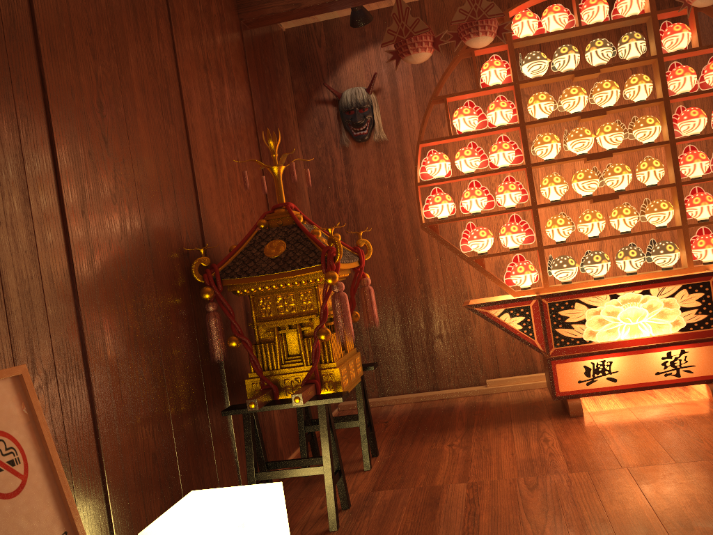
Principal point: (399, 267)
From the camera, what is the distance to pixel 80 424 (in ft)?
5.34

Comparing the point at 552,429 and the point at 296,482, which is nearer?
the point at 296,482

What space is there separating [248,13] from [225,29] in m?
0.27

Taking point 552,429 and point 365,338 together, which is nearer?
point 552,429

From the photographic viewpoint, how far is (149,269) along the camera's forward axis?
2063mm

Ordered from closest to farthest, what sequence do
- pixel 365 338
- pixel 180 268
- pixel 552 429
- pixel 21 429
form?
1. pixel 21 429
2. pixel 180 268
3. pixel 552 429
4. pixel 365 338

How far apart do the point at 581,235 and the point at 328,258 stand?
211 centimetres

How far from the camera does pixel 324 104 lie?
405 centimetres

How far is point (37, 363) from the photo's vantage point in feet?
4.96

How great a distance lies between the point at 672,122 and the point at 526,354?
5.28 feet

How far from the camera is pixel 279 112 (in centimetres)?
372

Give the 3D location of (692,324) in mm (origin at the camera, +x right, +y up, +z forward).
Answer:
(1447, -284, 3040)

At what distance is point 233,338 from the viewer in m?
2.33

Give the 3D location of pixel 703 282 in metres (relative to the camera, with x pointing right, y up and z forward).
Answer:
(1.50, -0.07, 3.03)

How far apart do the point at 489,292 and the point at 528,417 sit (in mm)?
974

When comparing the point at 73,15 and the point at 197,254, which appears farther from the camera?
the point at 197,254

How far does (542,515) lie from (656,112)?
269 centimetres

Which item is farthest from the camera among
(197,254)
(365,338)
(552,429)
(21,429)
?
(365,338)

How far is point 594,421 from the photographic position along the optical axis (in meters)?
2.96

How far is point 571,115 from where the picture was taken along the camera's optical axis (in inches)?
127

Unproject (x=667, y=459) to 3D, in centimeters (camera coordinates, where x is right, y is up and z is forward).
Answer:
(102, -73, 234)

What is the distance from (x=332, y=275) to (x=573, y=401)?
1.56 metres

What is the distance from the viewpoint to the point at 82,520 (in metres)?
1.58
